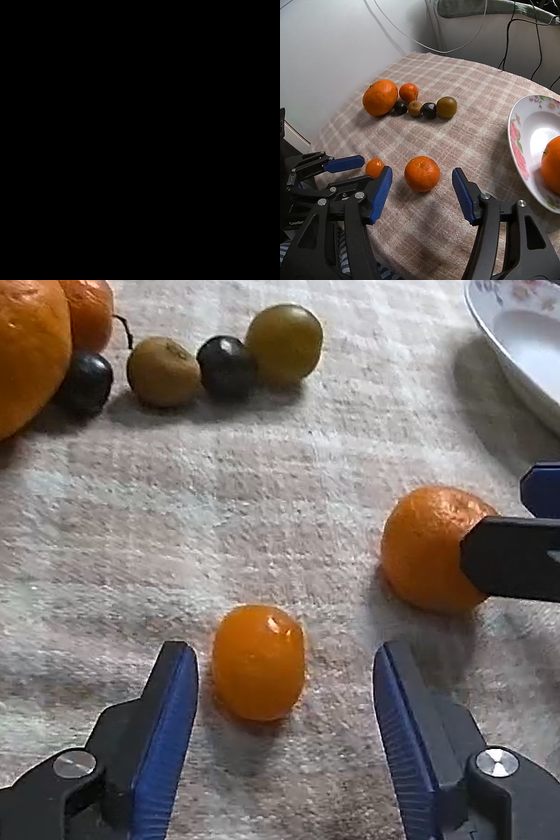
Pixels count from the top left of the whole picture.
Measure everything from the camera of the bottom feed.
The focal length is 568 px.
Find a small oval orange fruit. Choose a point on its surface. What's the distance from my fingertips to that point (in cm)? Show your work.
Where the fingertips would meet: pixel (285, 659), depth ≈ 13.1 cm
Small oval orange fruit: pixel (259, 662), depth ≈ 12.9 cm
Forward = object depth - fingertip depth = 12.9 - 13.1 = -0.2 cm
Right of the fingertips ≈ -0.6 cm
Down from the fingertips ≈ 0.0 cm
Straight-line distance = √(forward² + right² + down²) = √((-0.2)² + (-0.6)² + 0.0²) = 0.6 cm
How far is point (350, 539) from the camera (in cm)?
18.4
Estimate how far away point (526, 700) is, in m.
0.160
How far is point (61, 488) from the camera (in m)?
0.166
